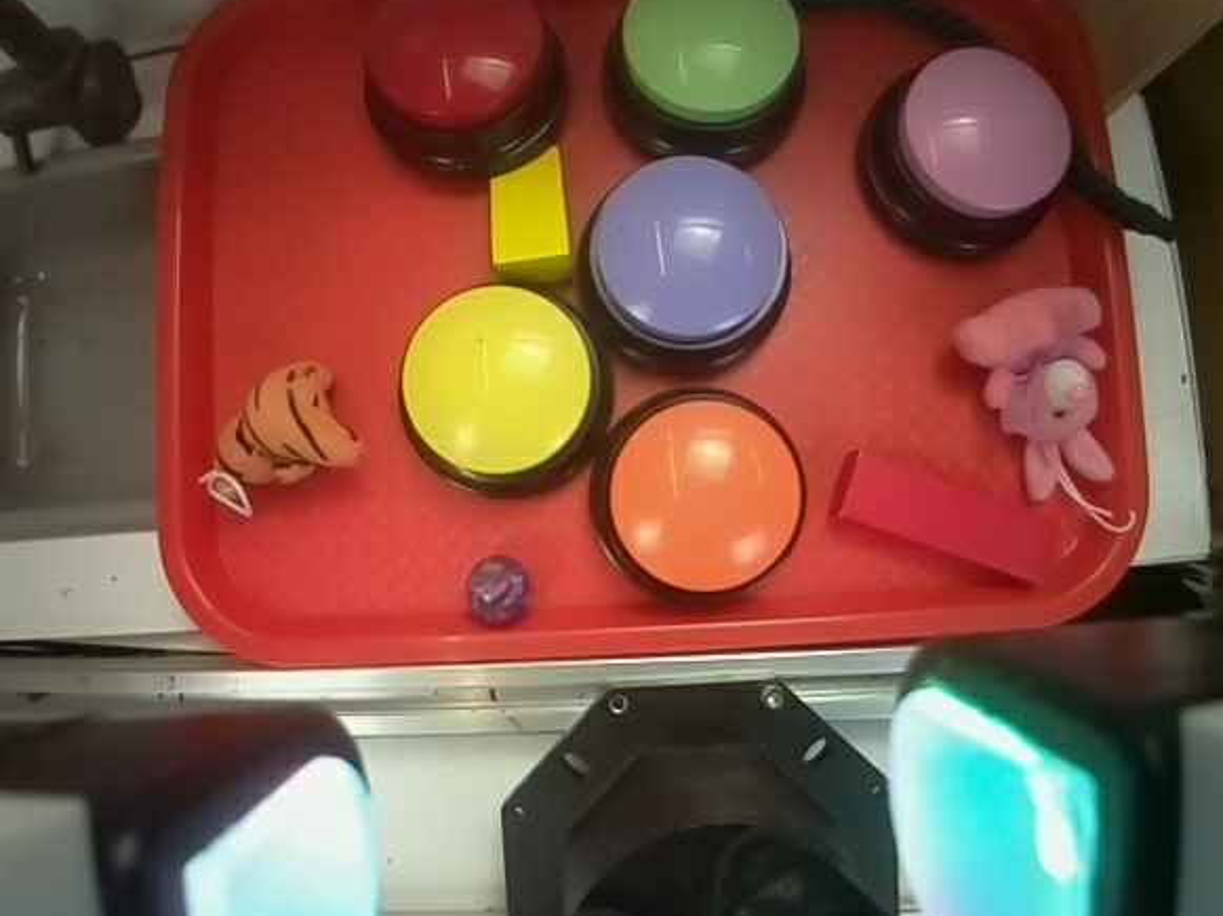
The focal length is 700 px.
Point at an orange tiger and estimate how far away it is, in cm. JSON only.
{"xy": [287, 422], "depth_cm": 24.6}
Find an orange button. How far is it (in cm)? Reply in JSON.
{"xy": [699, 493], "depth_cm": 25.4}
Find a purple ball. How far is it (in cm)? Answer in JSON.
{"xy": [499, 588], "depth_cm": 26.9}
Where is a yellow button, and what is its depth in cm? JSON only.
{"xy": [502, 377], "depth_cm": 25.4}
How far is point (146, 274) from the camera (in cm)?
33.3
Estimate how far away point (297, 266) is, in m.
0.289
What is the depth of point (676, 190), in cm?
25.7
